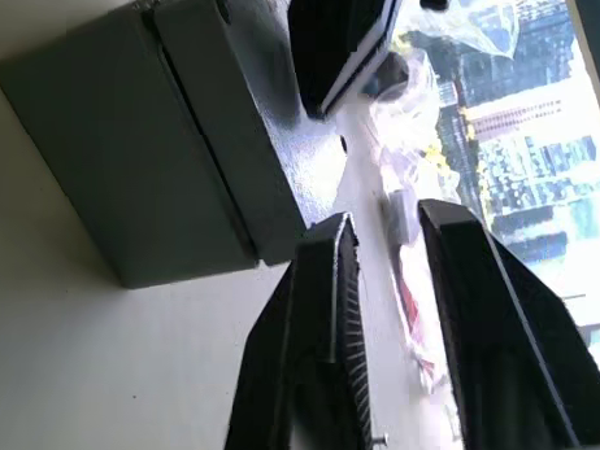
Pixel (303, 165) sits 0.13 m from the camera.
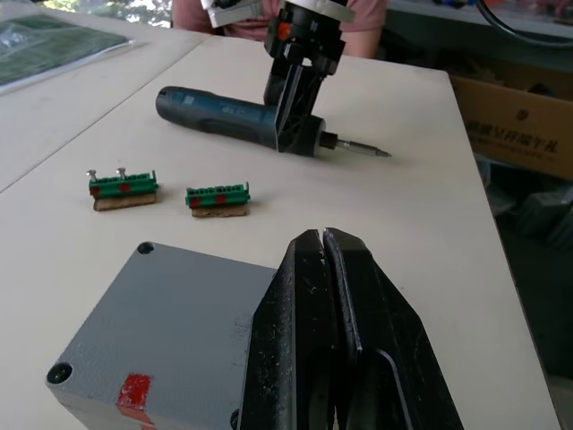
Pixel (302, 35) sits 0.25 m from the camera.
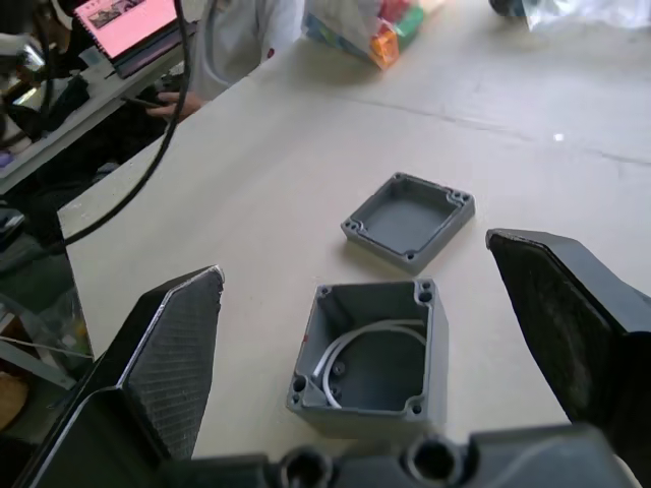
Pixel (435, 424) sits 0.17 m from the camera.
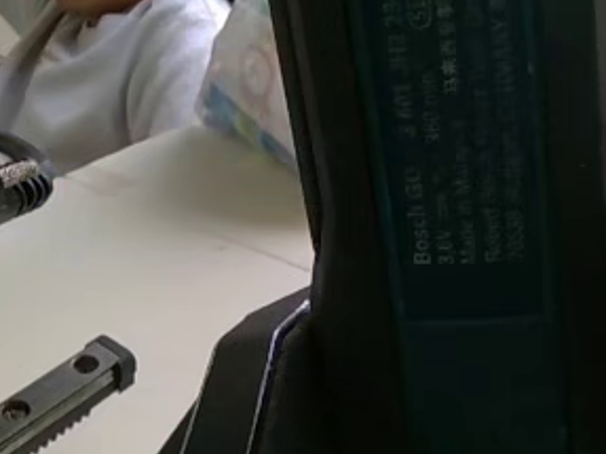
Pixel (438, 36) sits 0.06 m from the camera.
